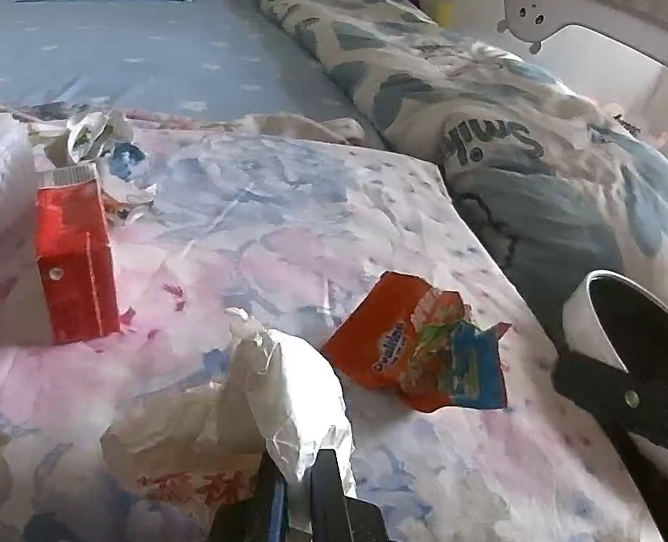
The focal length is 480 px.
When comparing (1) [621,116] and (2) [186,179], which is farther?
(1) [621,116]

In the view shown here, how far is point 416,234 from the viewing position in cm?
34.5

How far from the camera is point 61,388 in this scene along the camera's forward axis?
16.8 centimetres

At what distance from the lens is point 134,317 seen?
211 mm

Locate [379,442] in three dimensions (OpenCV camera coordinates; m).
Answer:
(0.020, 0.072, 0.192)

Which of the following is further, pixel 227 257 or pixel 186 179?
pixel 186 179

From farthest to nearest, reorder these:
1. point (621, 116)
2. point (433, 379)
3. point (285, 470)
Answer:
point (621, 116) > point (433, 379) > point (285, 470)

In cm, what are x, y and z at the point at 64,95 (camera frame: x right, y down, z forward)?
(-40.2, -28.8, 61.6)

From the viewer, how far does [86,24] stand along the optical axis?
1023mm

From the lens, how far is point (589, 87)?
108.3 centimetres

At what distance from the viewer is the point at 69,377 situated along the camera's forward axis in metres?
0.17

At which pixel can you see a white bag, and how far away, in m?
(293,393), 0.109 m

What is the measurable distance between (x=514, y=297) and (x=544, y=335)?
1.42 inches

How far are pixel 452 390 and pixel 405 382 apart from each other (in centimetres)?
2.1

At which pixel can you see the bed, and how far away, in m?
[239, 69], 0.875 m

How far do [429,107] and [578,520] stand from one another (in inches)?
22.14

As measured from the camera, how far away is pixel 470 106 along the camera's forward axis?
21.56 inches

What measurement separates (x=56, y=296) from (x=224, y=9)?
63.48 inches

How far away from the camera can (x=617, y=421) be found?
15.5 cm
